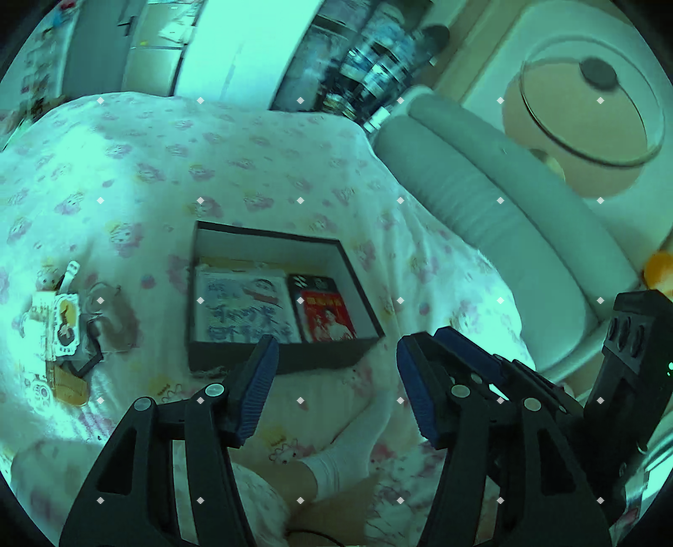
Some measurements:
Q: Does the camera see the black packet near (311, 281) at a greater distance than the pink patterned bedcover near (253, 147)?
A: No.
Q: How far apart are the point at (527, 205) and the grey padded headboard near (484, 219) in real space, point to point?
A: About 20.0 cm.
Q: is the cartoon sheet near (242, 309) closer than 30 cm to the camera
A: No.
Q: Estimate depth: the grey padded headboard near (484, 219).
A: About 86.1 cm.
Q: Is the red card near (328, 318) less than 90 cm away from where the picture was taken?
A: Yes.
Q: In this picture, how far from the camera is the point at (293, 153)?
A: About 94.0 cm.
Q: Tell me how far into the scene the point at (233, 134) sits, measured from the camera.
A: About 85.0 cm.
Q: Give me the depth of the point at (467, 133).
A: About 97.7 cm.
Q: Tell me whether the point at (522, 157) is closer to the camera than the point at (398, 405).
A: No.
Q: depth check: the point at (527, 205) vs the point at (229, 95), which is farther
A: The point at (229, 95).
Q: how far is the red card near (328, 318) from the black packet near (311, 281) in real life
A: About 8.9 cm.
